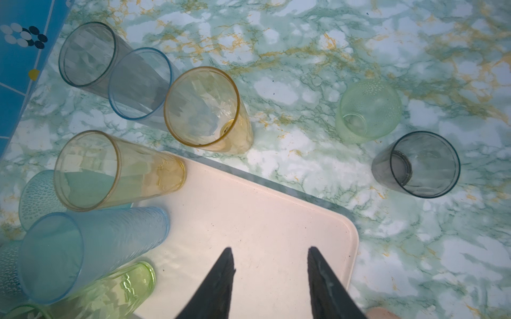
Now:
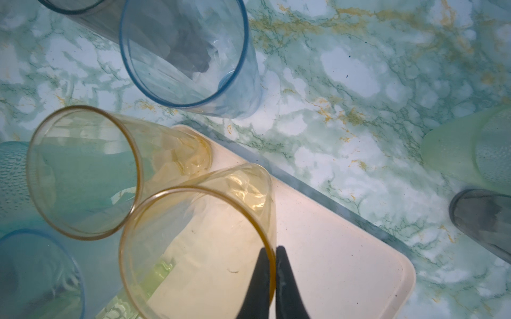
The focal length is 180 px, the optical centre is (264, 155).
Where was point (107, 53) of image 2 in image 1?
[110, 115]
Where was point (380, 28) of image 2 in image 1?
[289, 59]
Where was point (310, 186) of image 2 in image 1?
[263, 177]
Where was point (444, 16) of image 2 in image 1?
[328, 43]
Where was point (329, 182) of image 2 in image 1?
[276, 171]
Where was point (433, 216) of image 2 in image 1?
[362, 180]
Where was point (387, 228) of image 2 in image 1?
[329, 198]
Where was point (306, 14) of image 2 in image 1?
[240, 62]
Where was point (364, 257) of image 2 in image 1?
[315, 227]
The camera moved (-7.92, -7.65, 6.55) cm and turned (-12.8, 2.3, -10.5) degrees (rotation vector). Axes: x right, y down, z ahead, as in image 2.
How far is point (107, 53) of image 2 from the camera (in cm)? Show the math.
Match in image 1: (110, 115)
Lens distortion: small, but non-square pixels can throw off triangulation
Estimated depth ~ 27.0 cm
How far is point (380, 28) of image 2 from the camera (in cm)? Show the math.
Match in image 1: (289, 59)
Lens distortion: small, but non-square pixels can throw off triangulation
Estimated depth ~ 23.4 cm
